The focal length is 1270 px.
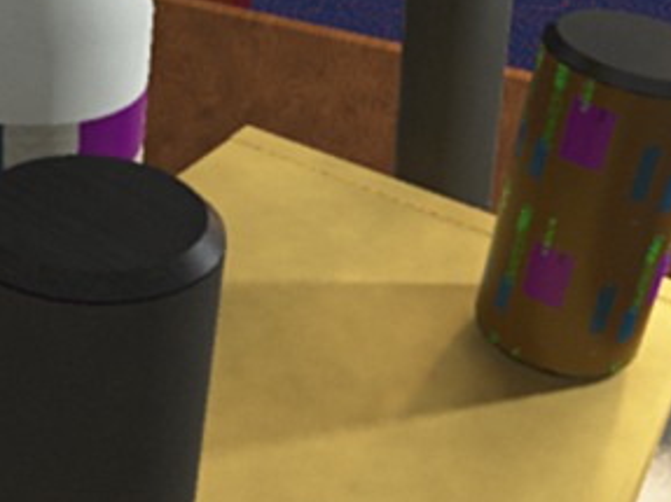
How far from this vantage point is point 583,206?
16.69 inches

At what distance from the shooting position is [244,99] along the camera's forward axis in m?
1.184

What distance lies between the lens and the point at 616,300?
44.2 cm

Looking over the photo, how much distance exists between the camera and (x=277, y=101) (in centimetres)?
118.0

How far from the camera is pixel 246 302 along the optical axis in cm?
47.6

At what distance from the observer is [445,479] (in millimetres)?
408

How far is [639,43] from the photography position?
42.5 centimetres
